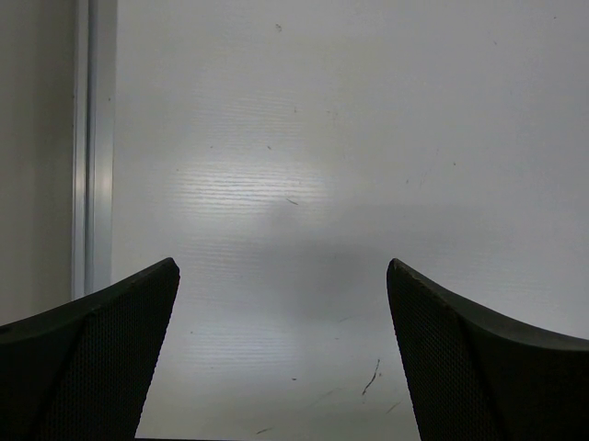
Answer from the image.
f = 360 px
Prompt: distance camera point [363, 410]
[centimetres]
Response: 37 centimetres.

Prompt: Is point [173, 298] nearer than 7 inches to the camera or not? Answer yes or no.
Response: Yes.

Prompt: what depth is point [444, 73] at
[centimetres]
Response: 35 centimetres.

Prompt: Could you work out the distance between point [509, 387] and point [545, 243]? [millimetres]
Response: 373 millimetres.

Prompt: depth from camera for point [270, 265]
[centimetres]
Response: 36 centimetres.

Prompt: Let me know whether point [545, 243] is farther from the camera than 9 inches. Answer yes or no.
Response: Yes.

